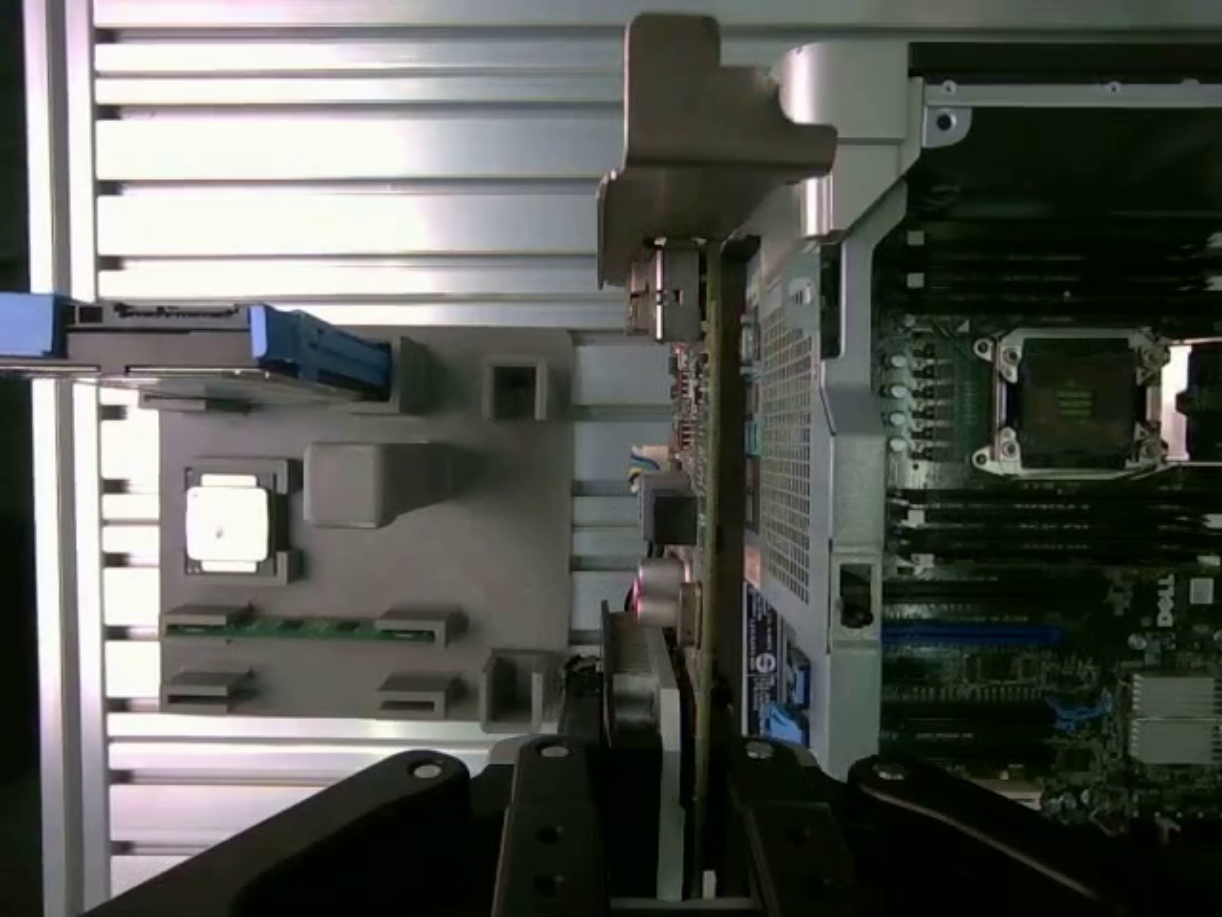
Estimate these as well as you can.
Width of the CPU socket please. 0.082 m
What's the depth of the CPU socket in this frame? 0.373 m
